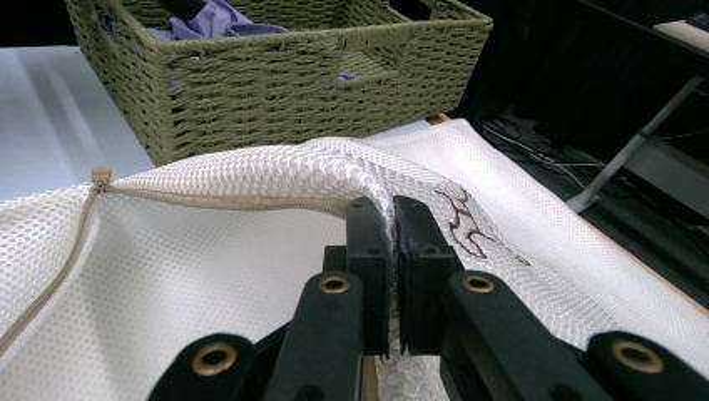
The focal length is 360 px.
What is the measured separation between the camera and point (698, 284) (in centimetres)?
142.8

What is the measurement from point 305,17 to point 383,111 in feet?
0.883

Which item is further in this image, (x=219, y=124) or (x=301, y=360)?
(x=219, y=124)

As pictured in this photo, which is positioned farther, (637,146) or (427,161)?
(637,146)

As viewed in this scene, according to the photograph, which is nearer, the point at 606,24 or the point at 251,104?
the point at 251,104

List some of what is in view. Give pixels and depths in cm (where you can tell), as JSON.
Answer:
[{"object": "basket wall", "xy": [293, 76], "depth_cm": 28.2}, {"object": "mesh", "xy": [208, 276]}]

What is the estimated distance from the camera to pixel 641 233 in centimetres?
157.7

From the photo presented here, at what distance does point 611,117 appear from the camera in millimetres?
1686

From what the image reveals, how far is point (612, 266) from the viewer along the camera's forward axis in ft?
1.108

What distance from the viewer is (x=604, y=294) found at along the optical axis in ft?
1.028

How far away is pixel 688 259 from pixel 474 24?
1758mm

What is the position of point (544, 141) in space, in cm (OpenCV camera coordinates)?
(103.6, -32.2, 196.9)

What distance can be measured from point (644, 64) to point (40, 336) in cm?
202.2

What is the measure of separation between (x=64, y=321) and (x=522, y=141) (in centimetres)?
204.1

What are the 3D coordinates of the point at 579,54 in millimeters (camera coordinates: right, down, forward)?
(1049, -680, 1677)

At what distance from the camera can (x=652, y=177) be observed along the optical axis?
1.427 m

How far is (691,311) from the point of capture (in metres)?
0.320

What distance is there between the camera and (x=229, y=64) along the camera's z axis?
0.241 m
